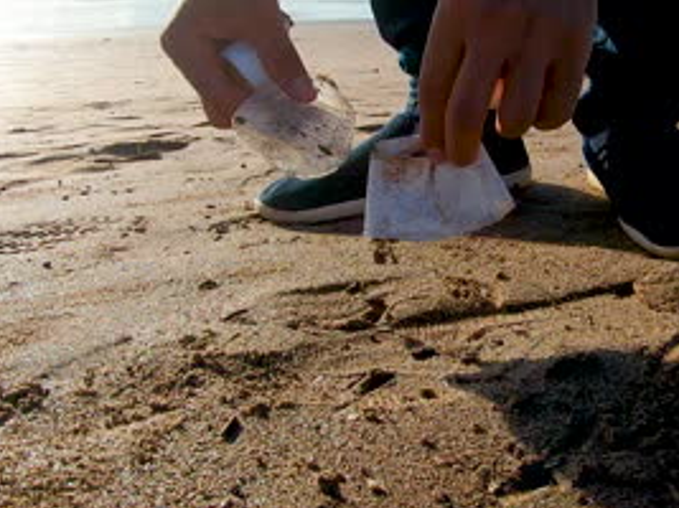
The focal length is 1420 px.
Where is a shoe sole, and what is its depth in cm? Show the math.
Pixel: (357, 207)
Opposite edges: (263, 217), (530, 179)
Size in pixels = sqrt((530 - 263)**2 + (217 - 179)**2) = 270 px
Actual size ~ 25.5 cm
Distance = focal length * actual size / size in pixels = 1420 * 25.5 / 270 = 134.1 cm
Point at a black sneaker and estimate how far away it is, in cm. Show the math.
Pixel: (354, 176)
Opposite edges: (258, 204), (522, 140)
Size in pixels = sqrt((522 - 258)**2 + (204 - 140)**2) = 272 px
Actual size ~ 24.5 cm
Distance = focal length * actual size / size in pixels = 1420 * 24.5 / 272 = 127.9 cm
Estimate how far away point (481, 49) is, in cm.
76.8
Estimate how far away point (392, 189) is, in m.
0.91
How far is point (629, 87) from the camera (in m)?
1.25
